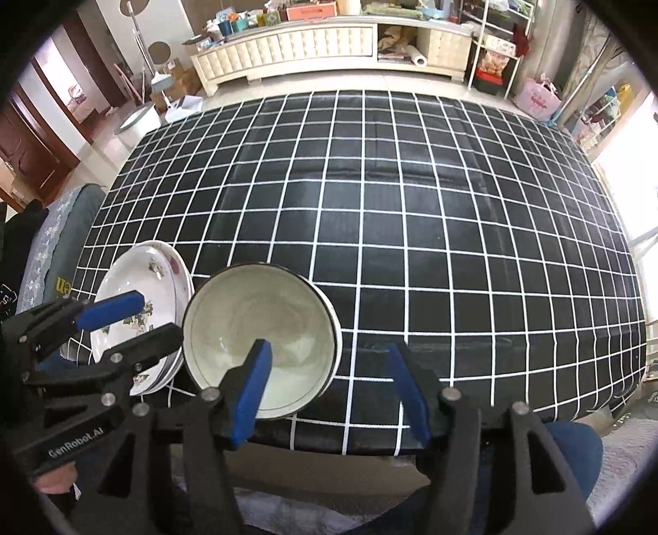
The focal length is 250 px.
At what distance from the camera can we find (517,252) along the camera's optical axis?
0.258 m

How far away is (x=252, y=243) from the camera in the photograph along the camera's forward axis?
294 mm

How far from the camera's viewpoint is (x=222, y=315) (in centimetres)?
18.2

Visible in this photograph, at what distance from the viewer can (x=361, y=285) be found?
26.3 cm

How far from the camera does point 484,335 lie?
230 mm

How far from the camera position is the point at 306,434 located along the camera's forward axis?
0.212 metres

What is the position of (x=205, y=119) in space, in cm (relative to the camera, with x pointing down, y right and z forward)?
(-35.2, -27.3, 42.2)

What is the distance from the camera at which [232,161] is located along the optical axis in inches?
13.88

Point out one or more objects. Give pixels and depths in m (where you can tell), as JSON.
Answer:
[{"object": "grey cushioned seat", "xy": [54, 246]}, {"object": "plates", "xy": [139, 321], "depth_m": 0.246}, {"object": "bowls", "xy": [265, 333]}]

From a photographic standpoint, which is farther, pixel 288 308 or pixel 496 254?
pixel 496 254

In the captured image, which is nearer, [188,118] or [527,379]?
[527,379]

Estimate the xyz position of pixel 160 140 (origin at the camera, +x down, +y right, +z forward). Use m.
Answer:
(-0.324, -0.397, 0.422)

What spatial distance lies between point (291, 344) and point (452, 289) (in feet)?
0.598

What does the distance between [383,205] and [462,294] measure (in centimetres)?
14.1

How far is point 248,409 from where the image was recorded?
8.0 centimetres

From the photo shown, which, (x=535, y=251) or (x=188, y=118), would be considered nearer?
(x=535, y=251)

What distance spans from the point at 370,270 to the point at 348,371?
0.108 metres

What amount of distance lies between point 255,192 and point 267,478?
644mm
